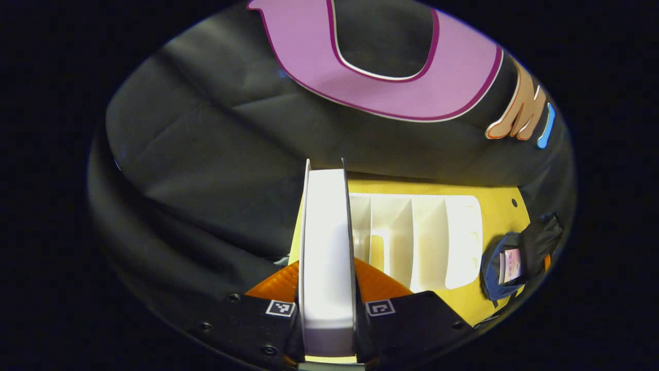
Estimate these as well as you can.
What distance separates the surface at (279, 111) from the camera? 246 mm
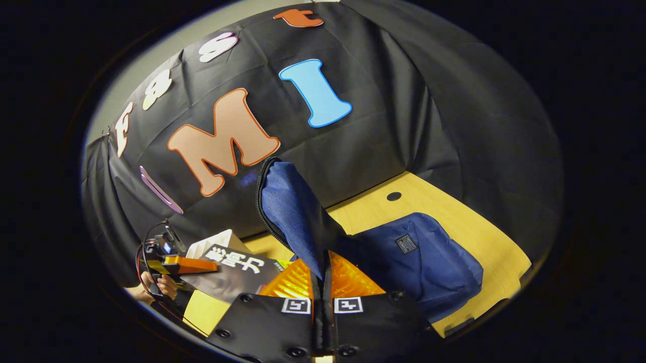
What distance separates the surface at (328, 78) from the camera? 431 mm
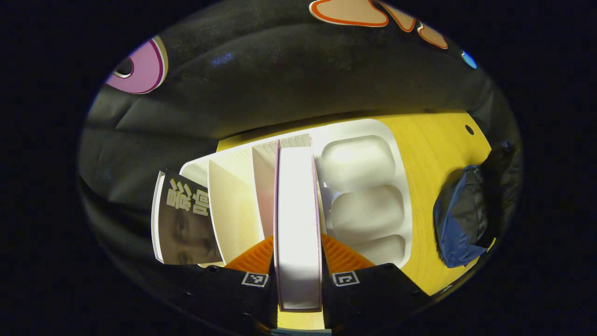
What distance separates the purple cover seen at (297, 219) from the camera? 113 mm
